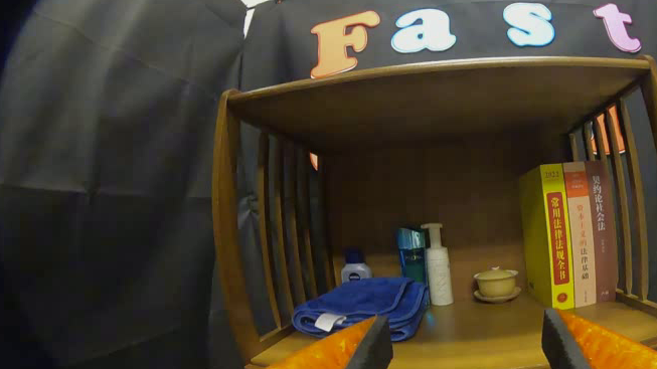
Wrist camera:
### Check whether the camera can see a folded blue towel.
Yes.

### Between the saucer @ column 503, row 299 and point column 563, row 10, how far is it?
Approx. 130.5 centimetres.

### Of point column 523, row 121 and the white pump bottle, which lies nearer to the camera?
Point column 523, row 121.

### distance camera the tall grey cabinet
No tall grey cabinet in view.

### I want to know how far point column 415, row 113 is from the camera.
Approx. 47.6 centimetres.

